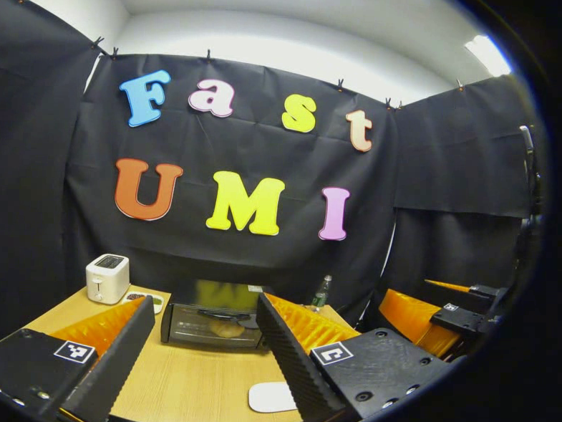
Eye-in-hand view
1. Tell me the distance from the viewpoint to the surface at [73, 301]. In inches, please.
It's 18.7 in away.
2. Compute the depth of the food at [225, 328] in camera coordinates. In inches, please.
20.2 in from the camera.
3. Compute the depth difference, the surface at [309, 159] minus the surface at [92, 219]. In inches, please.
Just about 14.8 in.
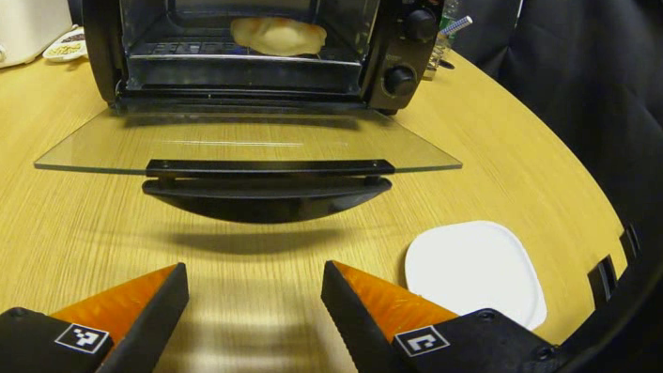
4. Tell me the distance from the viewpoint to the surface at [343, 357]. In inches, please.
It's 5.9 in away.
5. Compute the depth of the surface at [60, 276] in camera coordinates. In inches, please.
4.9 in from the camera.
